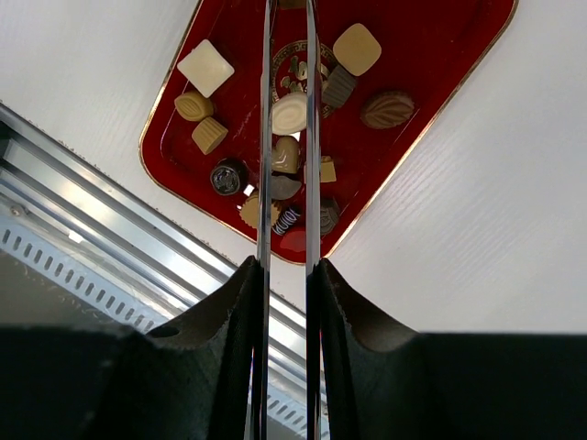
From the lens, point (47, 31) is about 25.6 centimeters away.
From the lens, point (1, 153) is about 29.3 centimeters away.
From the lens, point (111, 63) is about 26.0 centimeters away.
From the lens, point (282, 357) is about 35.1 centimeters away.
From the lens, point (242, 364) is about 7.4 centimeters away.
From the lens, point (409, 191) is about 27.5 centimeters away.
